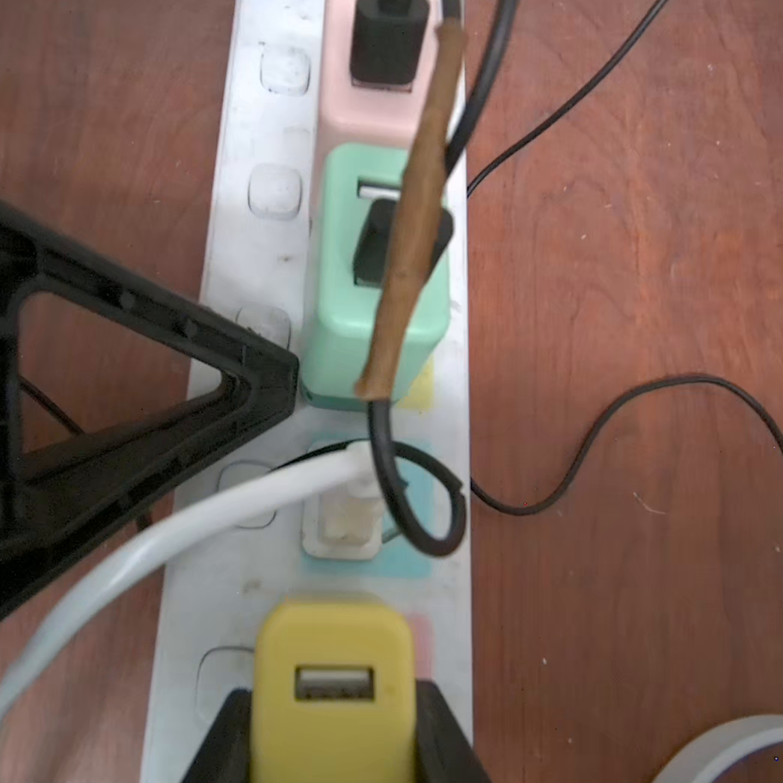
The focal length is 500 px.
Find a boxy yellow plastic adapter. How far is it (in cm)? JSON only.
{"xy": [332, 707], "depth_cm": 7.8}
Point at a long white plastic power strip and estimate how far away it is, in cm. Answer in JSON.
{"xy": [232, 576], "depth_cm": 14.8}
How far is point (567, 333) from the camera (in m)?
0.184
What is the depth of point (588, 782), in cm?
14.8
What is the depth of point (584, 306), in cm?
18.8
